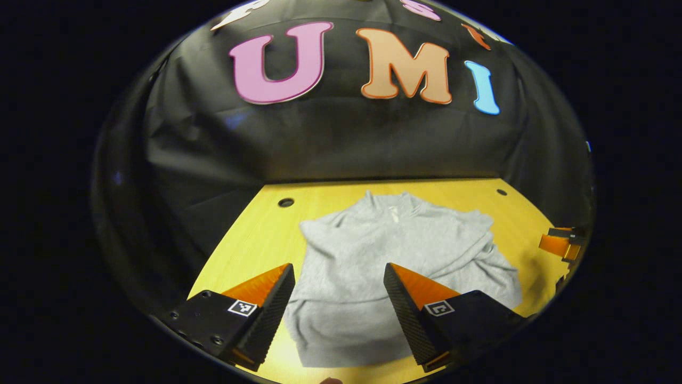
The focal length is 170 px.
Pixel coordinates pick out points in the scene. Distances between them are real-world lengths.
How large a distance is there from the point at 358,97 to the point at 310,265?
481 millimetres

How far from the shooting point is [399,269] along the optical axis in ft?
0.389

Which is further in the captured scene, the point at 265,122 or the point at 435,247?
the point at 265,122

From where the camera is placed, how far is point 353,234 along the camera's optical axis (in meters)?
0.318

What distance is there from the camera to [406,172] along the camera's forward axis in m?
0.560

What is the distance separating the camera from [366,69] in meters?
0.350

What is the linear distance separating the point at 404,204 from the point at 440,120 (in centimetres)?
35.0

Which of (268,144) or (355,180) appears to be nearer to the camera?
(268,144)

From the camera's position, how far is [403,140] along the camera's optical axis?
496 mm

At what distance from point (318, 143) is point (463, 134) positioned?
1.677 ft

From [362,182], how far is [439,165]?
294mm

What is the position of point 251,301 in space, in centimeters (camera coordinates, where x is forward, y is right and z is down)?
(7.0, -5.2, 7.1)

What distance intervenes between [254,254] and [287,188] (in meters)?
0.306

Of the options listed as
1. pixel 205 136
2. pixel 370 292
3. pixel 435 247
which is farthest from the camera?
pixel 205 136

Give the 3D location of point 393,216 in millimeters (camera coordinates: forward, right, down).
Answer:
(384, 124, 61)

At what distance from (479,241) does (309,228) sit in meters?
0.355

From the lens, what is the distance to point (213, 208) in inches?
20.79

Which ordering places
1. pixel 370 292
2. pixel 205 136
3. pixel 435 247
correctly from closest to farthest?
pixel 370 292
pixel 435 247
pixel 205 136

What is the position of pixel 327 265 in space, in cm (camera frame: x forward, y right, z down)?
(26.6, -2.2, 13.9)

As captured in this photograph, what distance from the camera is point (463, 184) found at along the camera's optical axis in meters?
0.525

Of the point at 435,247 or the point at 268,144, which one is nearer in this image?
the point at 435,247

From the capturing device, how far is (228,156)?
18.44 inches

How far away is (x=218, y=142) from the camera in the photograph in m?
0.426
